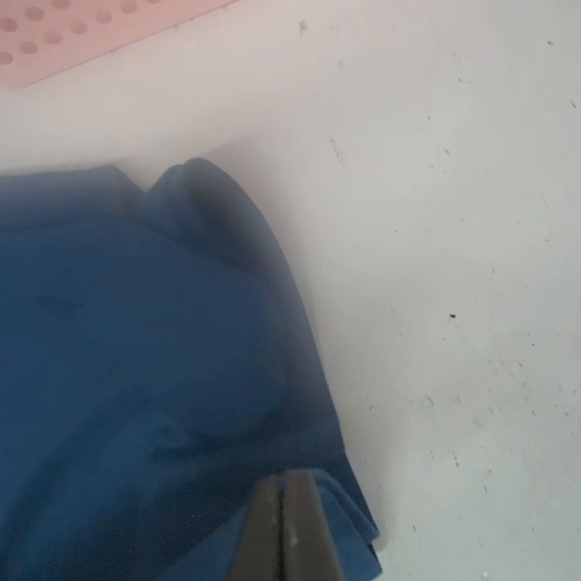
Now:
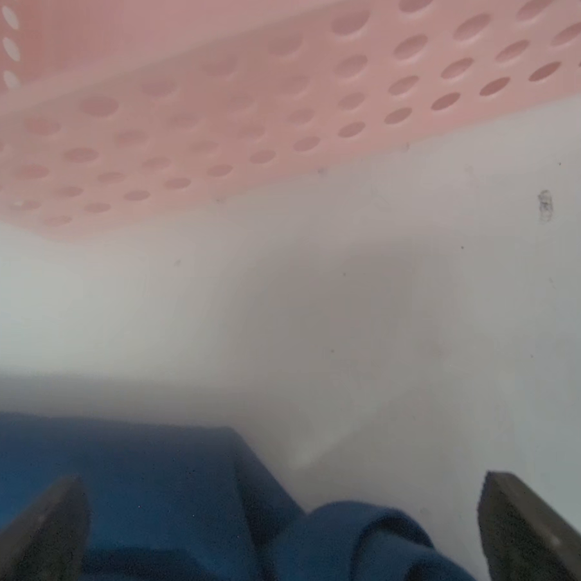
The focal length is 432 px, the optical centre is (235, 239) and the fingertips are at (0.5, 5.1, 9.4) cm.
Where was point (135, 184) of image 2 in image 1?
[51, 24]
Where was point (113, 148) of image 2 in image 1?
out of view
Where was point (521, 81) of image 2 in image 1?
out of view
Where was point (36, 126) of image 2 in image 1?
out of view
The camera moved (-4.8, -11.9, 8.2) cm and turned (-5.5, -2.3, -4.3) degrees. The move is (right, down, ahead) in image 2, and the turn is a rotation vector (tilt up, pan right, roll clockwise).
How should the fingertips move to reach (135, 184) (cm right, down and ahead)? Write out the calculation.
Match in image 1: (51, 24)
Lens distortion: small, but non-square pixels can throw off triangulation
Depth ≈ 13.8 cm
Right of the camera ≈ -3.2 cm
Down from the camera ≈ -1.6 cm
From the fingertips = (right, down, depth) - fingertips = (-3.2, -1.6, 13.8) - (0.5, 5.1, 9.4) = (-3.7, -6.7, 4.4) cm
Between the fingers? no
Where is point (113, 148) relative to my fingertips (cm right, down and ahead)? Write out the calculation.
Match in image 1: out of view, so can't triangulate
Depth ≈ 11.5 cm
Right of the camera = (x - centre x) · depth / focal length = (113 - 235) · 11.5 / 432 = -3.2 cm
Down from the camera = (y - centre y) · depth / focal length = (148 - 239) · 11.5 / 432 = -2.4 cm
From the fingertips = (right, down, depth) - fingertips = (-3.2, -2.4, 11.5) - (0.5, 5.1, 9.4) = (-3.7, -7.5, 2.1) cm
Between the fingers? no
